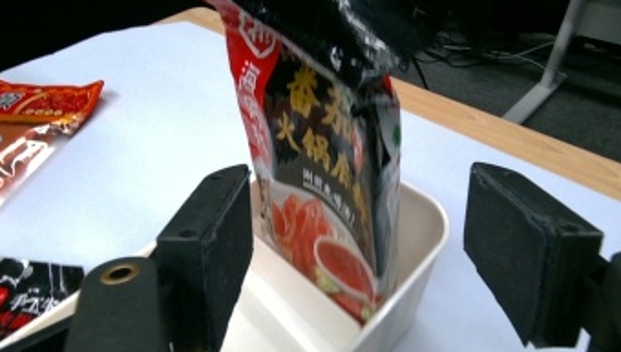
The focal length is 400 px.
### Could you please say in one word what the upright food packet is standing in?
Container

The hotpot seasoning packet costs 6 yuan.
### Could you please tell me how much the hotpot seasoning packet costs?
The hotpot seasoning packet costs 6 yuan.

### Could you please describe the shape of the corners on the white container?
The white container has rounded corners.

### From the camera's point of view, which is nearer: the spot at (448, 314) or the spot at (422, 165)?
spot at (448, 314)

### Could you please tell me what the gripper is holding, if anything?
Nothing; its jaws are open.

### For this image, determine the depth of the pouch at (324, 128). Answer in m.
0.169

